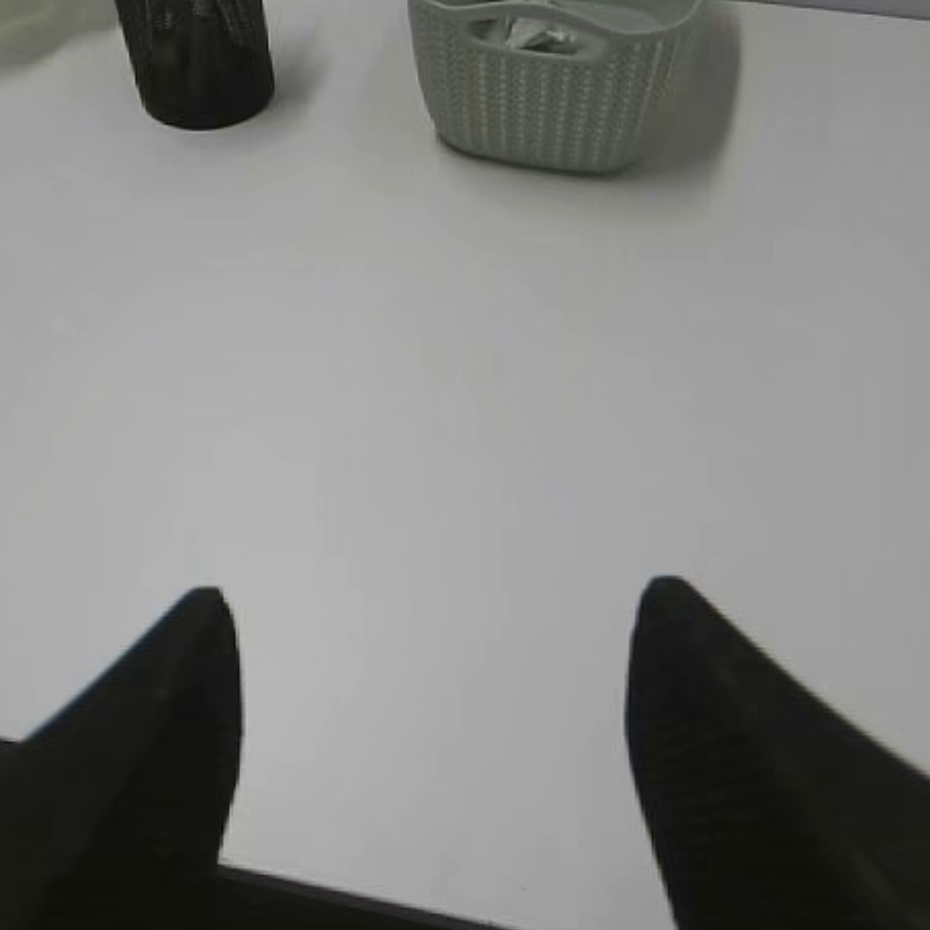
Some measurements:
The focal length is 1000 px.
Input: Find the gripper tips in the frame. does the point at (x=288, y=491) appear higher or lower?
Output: The point at (x=288, y=491) is higher in the frame.
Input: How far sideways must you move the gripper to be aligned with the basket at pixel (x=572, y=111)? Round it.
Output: 0.07 m to the right to line up with the basket at pixel (x=572, y=111).
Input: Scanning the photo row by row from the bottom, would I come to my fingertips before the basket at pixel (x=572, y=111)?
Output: Yes.
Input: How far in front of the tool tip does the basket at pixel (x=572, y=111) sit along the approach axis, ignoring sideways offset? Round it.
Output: About 0.42 m, forward only.
